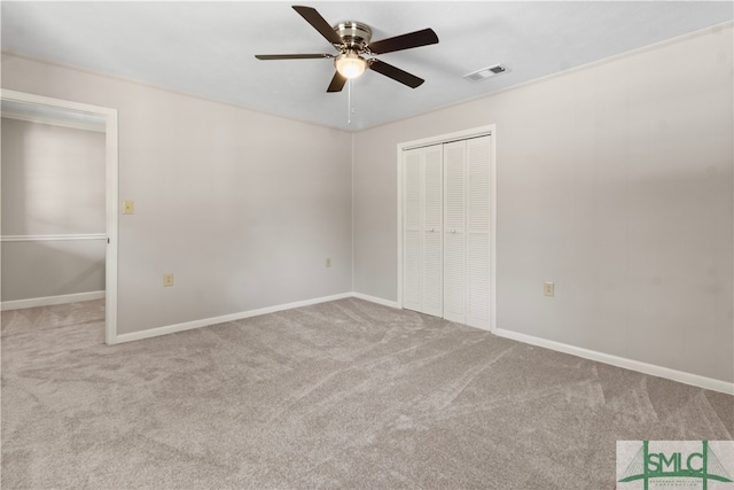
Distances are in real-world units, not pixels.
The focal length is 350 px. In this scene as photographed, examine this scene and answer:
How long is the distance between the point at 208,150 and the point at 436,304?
2901 millimetres

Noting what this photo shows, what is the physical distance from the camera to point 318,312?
4.07 metres

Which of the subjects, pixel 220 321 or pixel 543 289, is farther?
pixel 220 321

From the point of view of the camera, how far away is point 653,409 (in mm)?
2025

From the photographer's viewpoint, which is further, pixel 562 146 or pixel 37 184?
pixel 37 184

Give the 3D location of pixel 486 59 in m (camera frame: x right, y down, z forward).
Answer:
(0.90, -1.39, 2.64)

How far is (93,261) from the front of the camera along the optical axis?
15.7 ft

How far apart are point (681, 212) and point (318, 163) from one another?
3.57m

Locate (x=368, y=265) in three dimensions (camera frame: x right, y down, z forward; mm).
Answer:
(23, 274, 4691)

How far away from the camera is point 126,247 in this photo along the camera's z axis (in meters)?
3.12

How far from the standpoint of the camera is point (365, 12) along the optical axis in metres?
2.05

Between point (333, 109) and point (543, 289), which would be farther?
point (333, 109)

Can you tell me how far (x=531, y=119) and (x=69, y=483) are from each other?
3.74m

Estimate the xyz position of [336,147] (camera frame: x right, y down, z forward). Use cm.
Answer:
(-40, -129, 469)

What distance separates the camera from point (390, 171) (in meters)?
4.37

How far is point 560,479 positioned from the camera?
148 centimetres

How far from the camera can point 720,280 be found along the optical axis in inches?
88.0

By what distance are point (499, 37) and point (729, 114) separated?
1.50 meters

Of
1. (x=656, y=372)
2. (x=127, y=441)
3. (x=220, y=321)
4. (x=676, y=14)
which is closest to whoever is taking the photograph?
(x=127, y=441)

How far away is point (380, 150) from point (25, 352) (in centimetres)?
393

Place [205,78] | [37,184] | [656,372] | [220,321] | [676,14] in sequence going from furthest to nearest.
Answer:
[37,184] → [220,321] → [205,78] → [656,372] → [676,14]

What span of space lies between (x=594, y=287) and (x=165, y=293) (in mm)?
3731

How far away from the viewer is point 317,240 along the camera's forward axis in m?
4.54
